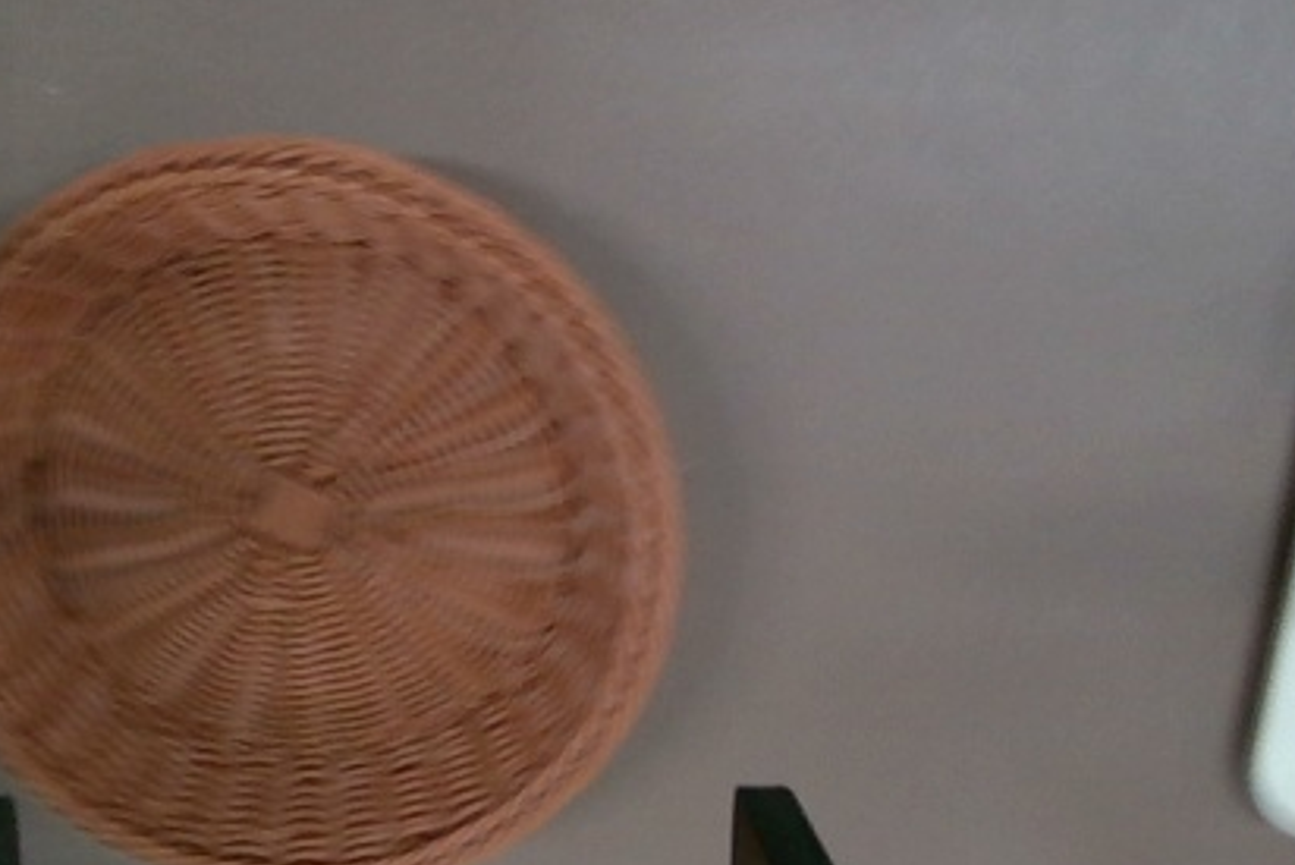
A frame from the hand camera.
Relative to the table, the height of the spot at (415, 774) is 3.0 centimetres.
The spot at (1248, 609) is 0.0 centimetres above the table.
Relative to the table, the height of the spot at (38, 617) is 2.3 centimetres.
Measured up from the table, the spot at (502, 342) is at 1.8 centimetres.
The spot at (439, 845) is 5.4 centimetres above the table.
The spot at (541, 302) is 5.5 centimetres above the table.
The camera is 47.3 centimetres above the table.
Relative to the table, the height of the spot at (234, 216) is 3.3 centimetres.
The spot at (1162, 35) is 0.0 centimetres above the table.
